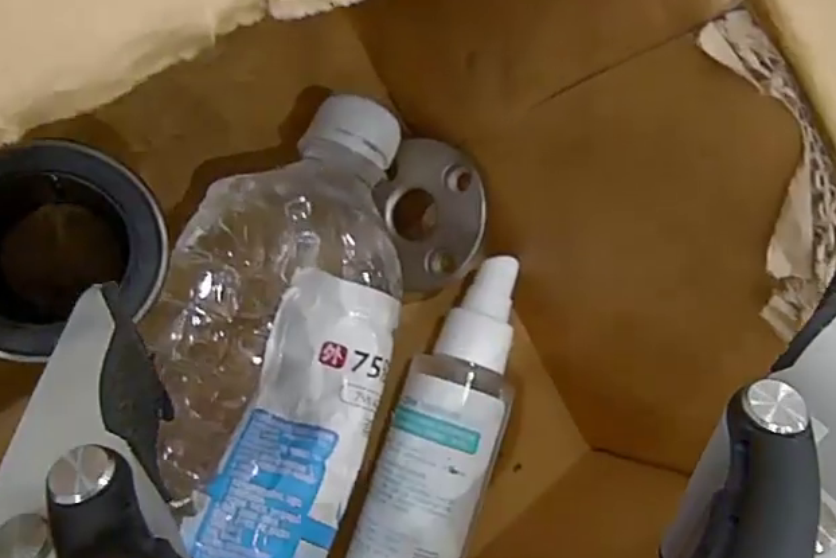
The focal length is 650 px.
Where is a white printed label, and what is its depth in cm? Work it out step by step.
Position in the image: (440, 449)
Opposite edges: (369, 494), (470, 526)
Span in pixels = √((470 - 369)² + (526 - 494)²) = 106 px
Actual span ≈ 3.7 cm
Depth = focal length × actual span / span in pixels = 650 × 3.7 / 106 = 22.7 cm
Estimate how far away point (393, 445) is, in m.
0.23
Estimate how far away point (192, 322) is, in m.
0.20
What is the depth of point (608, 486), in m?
0.26
